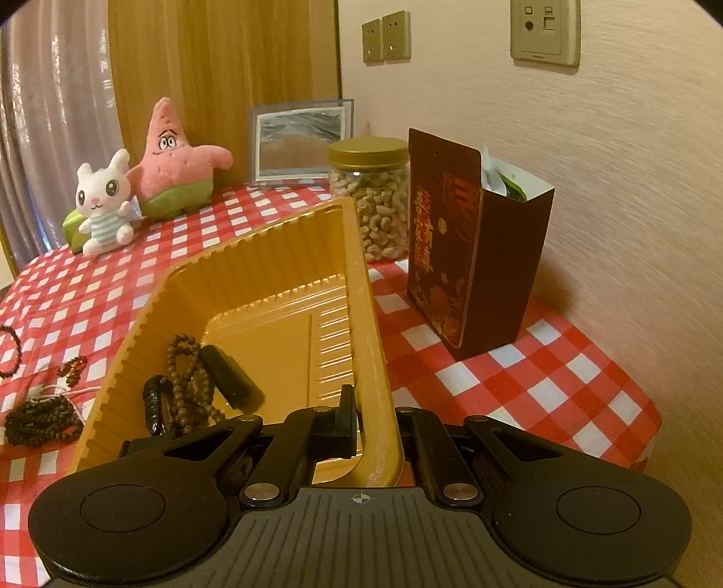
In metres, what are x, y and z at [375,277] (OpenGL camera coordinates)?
(0.017, 0.039, -0.374)

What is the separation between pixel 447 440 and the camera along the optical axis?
2.96 inches

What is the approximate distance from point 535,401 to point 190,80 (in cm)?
78.0

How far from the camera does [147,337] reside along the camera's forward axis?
215 millimetres

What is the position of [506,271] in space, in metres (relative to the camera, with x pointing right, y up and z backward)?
(0.105, 0.030, -0.226)

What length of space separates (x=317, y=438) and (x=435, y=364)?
20.0 centimetres

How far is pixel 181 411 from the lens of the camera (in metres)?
0.19

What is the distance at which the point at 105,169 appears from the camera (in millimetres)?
438

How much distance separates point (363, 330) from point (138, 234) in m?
0.61

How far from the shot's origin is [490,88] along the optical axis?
11.58 inches

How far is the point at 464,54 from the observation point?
30.2cm

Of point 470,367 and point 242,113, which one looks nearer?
point 470,367

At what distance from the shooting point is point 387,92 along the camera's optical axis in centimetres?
49.4

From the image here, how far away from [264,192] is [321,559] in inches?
26.69

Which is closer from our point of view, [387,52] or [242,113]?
[387,52]

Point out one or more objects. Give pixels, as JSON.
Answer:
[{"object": "dark twisted bracelet", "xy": [154, 403]}, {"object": "yellow ribbed plastic tray", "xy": [362, 272]}]

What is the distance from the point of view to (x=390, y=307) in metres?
0.33
